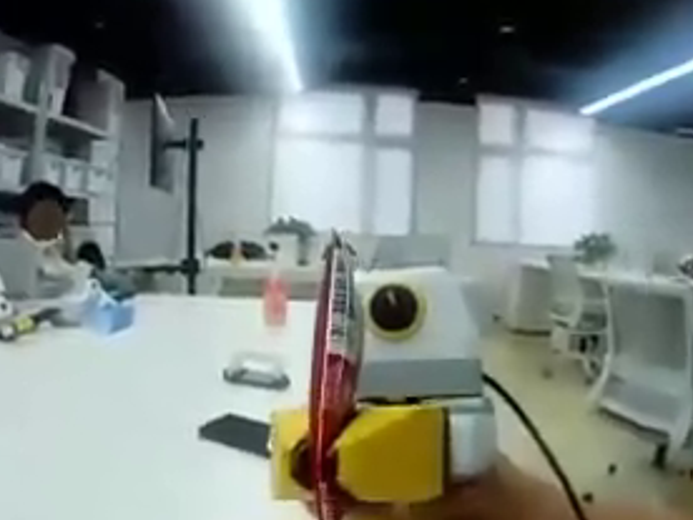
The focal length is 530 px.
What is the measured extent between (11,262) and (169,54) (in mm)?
3252

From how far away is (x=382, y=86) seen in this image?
511.5 centimetres

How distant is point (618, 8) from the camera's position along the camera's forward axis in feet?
9.67

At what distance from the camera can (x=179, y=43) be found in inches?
166.95

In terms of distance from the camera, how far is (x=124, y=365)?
949mm

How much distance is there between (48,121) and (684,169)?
6012mm

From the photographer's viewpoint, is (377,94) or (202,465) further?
(377,94)

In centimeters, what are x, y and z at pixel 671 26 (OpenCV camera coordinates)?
(229.6, -168.3, 298.0)

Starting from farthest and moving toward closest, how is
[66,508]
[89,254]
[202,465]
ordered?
[89,254] → [202,465] → [66,508]

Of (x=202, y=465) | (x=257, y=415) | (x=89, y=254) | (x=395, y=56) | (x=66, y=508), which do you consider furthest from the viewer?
(x=395, y=56)

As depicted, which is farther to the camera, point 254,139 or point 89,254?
point 254,139

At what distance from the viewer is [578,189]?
4.98m

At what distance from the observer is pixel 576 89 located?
4849 mm

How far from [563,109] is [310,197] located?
2.75m

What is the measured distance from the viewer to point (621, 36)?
337.5 cm

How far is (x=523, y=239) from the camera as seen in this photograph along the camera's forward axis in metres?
5.00

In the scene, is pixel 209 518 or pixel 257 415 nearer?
pixel 209 518

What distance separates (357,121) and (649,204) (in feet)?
10.40

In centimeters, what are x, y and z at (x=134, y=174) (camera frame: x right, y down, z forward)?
(-204.1, -83.4, 478.6)

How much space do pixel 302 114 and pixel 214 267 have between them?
232.7 centimetres

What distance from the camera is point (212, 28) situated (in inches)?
156.32

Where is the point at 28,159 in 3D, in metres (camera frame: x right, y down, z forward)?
(-2.083, -0.678, 2.996)

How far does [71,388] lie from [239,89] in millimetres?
4775
